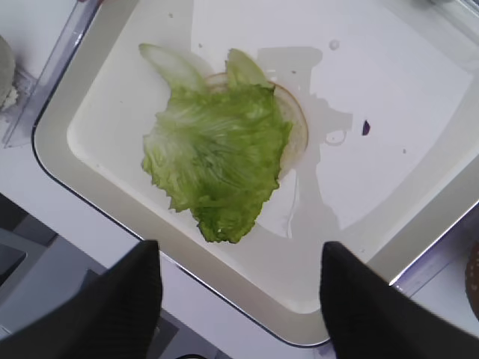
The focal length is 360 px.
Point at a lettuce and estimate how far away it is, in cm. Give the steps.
Location: (213, 147)
Endpoints: (144, 144), (288, 141)
Size in pixels = √((288 − 144)² + (144 − 141)²) = 144 px
Real size ≈ 8.8 cm
Distance from the camera = focal length × real size / size in pixels = 360 × 8.8 / 144 = 22.0 cm
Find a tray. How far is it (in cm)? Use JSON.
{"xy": [383, 192], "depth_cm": 25.2}
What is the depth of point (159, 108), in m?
0.26
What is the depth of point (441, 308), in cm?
27.3
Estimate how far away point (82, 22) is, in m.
0.22
